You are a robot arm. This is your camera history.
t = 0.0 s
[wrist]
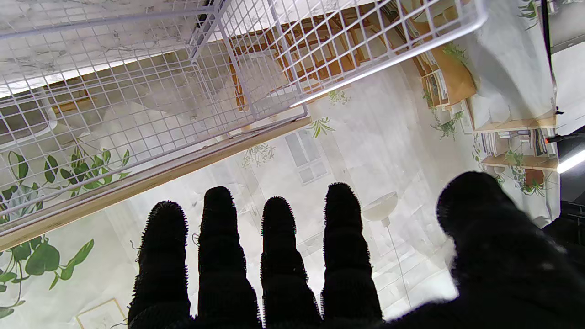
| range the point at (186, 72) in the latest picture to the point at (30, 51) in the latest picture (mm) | 365 |
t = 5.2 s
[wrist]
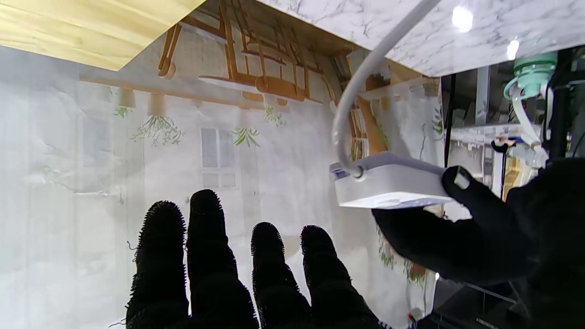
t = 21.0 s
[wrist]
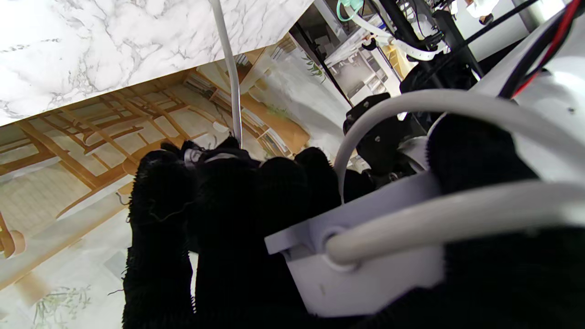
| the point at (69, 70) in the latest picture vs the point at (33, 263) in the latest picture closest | point at (69, 70) in the latest picture |
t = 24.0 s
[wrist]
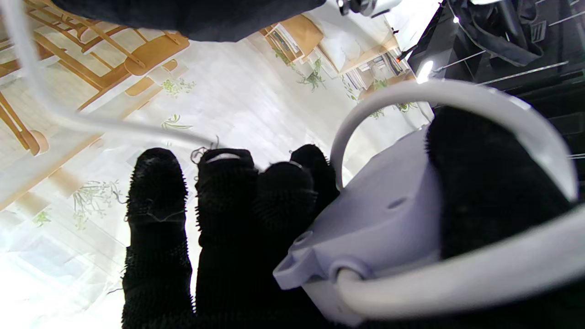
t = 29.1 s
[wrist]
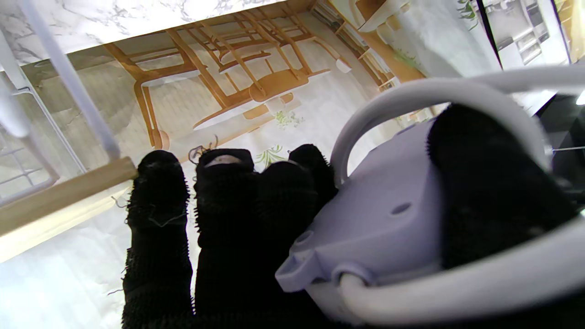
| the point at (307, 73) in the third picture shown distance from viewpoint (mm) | 1251 |
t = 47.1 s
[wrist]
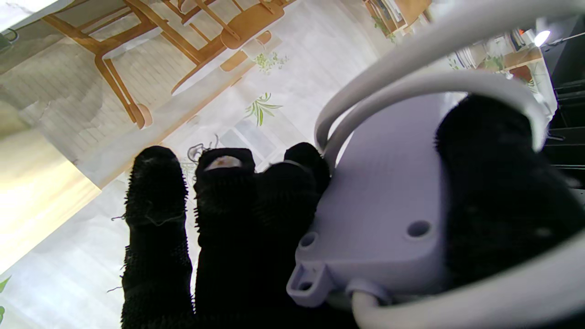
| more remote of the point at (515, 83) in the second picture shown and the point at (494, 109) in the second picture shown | point at (494, 109) in the second picture shown |
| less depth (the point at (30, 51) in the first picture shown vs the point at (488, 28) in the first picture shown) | point at (30, 51) in the first picture shown |
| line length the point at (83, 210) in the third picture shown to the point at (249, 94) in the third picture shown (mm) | 763 |
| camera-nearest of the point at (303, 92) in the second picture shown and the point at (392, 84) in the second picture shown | point at (303, 92) in the second picture shown |
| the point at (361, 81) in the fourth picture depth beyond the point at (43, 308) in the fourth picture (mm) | 642 |
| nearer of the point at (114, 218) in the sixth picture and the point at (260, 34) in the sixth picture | point at (114, 218) in the sixth picture |
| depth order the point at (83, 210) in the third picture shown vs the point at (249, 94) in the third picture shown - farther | point at (249, 94) in the third picture shown |
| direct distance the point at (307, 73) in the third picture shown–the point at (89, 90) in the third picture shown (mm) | 1015 |
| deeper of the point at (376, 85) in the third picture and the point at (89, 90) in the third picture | point at (376, 85) in the third picture |
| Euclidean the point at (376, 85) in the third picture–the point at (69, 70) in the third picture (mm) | 3101 |
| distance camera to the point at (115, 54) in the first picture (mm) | 371 |
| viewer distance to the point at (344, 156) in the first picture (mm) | 756 |
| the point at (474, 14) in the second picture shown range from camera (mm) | 480 |
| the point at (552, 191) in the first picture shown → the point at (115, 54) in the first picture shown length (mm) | 1693 |
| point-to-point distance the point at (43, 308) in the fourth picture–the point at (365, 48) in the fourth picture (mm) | 1268 |
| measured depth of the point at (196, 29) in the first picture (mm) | 377 |
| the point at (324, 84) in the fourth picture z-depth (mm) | 891 |
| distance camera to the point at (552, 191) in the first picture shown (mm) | 1130 |
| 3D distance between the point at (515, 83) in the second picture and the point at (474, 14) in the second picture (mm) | 374 |
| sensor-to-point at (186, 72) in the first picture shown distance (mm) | 629 |
